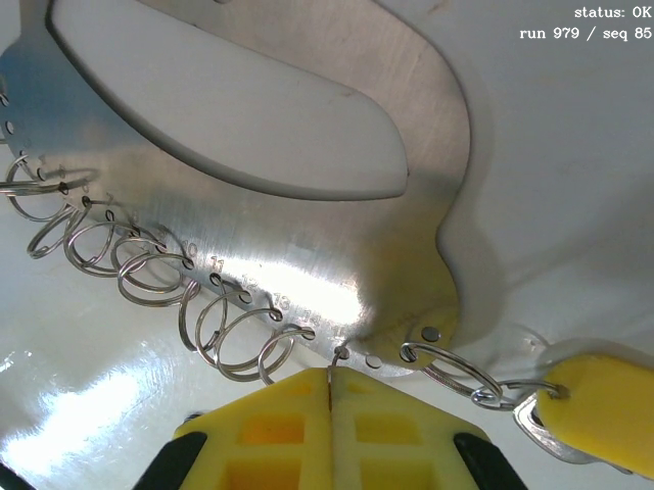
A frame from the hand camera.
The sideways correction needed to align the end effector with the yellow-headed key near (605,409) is 5.5 cm right.
